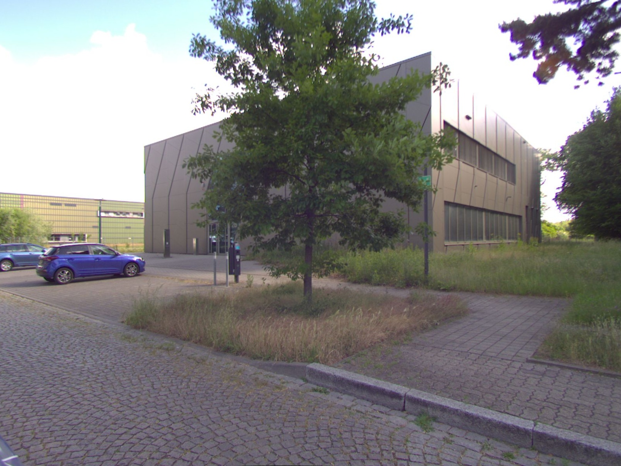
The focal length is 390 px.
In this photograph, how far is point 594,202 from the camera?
43.3 m

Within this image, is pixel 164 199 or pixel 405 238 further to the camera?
pixel 164 199

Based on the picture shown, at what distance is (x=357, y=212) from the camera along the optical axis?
295 inches

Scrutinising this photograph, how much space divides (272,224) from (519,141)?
34828 mm

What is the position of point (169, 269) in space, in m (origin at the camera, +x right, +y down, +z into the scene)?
(-7.30, 1.82, 19.63)

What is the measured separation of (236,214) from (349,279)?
6631 millimetres

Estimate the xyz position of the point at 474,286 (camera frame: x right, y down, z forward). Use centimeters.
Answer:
(439, 138, 1070)

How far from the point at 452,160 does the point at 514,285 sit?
20.4 feet

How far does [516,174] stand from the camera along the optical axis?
3320 centimetres

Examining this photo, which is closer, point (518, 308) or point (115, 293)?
point (518, 308)

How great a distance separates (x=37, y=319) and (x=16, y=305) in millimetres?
2495

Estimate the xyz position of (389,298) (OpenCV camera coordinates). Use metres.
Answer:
(1.75, 1.41, 8.77)

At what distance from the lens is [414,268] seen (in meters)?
12.6

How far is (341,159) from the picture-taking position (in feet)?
21.8

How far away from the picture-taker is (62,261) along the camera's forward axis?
1391 cm

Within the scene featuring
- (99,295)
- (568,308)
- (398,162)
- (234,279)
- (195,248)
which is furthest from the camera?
(195,248)

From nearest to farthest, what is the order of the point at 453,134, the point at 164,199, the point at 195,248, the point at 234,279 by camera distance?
the point at 453,134
the point at 234,279
the point at 195,248
the point at 164,199

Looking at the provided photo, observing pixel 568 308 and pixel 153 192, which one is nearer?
pixel 568 308

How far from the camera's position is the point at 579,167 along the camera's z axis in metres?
46.0

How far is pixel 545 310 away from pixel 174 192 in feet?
98.9

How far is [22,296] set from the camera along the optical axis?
447 inches

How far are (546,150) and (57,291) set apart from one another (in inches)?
3445

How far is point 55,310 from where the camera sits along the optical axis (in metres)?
8.92
